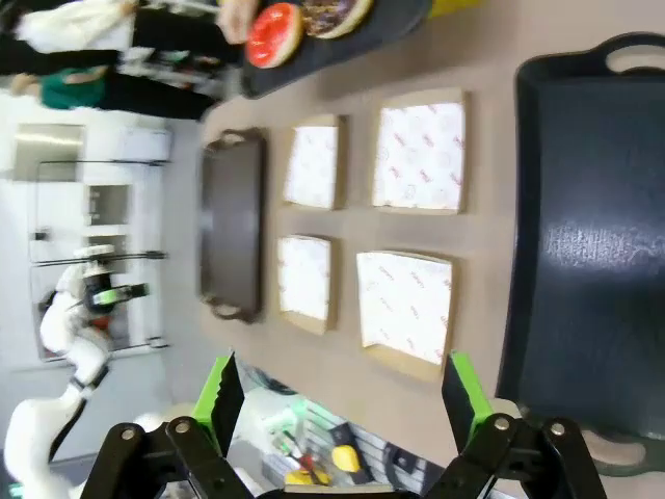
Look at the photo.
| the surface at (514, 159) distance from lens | 0.358 metres. |
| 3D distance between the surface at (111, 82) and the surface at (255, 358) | 2.313 metres. |
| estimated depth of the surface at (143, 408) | 3.869 metres. |
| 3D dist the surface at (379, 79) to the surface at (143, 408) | 4.591 metres. |
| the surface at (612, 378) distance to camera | 0.284 metres. |
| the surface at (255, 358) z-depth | 0.765 metres. |
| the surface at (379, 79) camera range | 0.486 metres. |
